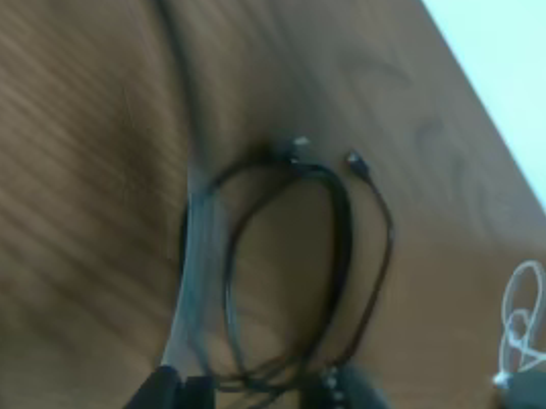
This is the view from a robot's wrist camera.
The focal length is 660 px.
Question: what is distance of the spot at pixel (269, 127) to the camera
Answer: Around 423 millimeters.

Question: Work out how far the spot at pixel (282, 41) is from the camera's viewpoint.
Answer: Around 419 millimeters.

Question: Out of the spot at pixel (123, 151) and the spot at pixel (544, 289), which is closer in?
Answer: The spot at pixel (123, 151).

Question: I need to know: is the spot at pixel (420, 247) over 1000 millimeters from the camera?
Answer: No.

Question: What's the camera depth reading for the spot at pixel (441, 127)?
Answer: Around 617 millimeters.

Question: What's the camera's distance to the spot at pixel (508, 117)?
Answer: Around 694 millimeters.

